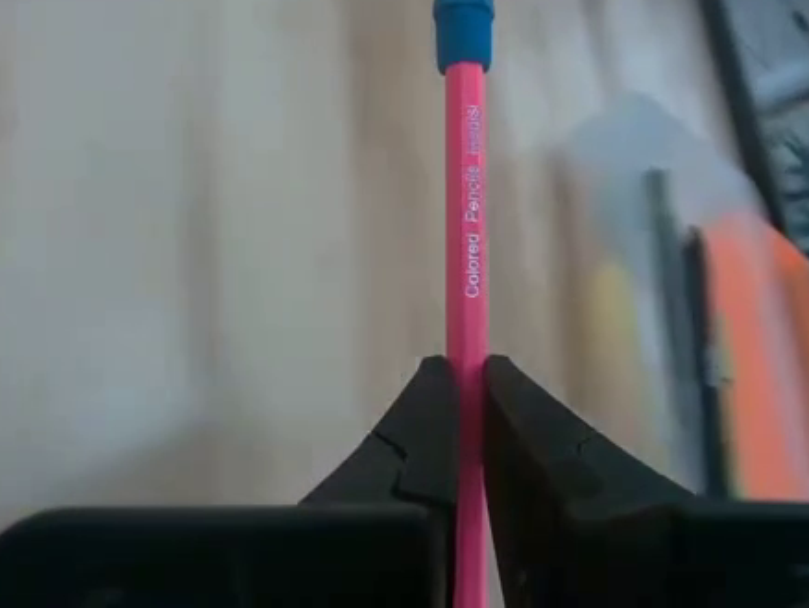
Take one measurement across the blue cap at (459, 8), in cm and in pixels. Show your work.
Real size: about 1.1 cm
Opposite edges: (433, 8), (494, 8)
Size in the image = 494 - 433 = 61 px
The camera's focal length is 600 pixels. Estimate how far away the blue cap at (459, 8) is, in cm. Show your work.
Depth = focal length * real size / size in the image = 600 * 1.1 / 61 = 10.8 cm
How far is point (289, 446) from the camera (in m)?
0.14
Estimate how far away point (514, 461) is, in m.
0.07
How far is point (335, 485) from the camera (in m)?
0.06
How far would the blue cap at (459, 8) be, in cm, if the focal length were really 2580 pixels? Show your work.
Depth = focal length * real size / size in the image = 2580 * 1.1 / 61 = 46.5 cm
